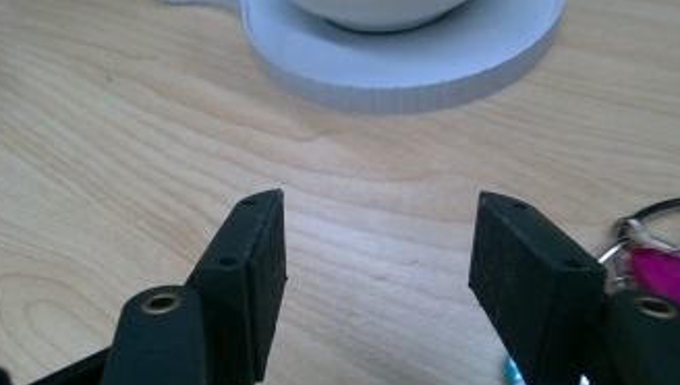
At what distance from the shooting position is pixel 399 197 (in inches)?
6.99

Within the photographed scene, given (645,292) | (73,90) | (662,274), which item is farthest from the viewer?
(73,90)

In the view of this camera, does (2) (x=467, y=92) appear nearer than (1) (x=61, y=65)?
Yes

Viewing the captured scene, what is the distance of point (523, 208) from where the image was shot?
0.094 m

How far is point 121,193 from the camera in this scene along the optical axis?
0.198m

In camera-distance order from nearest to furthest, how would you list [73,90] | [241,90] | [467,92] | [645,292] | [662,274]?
[645,292] → [662,274] → [467,92] → [241,90] → [73,90]

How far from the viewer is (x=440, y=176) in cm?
18.1

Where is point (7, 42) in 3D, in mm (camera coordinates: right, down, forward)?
(-212, -96, 291)

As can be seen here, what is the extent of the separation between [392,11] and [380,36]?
1.18 inches

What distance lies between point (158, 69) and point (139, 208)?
3.83 inches

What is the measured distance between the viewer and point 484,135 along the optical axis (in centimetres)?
19.2

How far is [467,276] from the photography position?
15.4 centimetres

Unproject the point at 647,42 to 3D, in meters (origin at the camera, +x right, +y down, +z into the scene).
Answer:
(0.148, -0.072, 0.217)

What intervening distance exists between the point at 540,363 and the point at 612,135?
144 millimetres

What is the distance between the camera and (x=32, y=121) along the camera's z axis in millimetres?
238

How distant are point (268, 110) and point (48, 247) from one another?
111 millimetres

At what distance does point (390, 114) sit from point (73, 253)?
14.6cm

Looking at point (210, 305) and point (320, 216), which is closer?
point (210, 305)

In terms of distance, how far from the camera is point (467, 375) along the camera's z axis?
0.134 metres

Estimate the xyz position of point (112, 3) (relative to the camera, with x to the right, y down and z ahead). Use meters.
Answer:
(-0.151, -0.126, 0.305)

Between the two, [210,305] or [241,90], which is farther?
[241,90]

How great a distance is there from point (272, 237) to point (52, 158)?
17.9cm

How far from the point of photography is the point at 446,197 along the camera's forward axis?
0.175 m
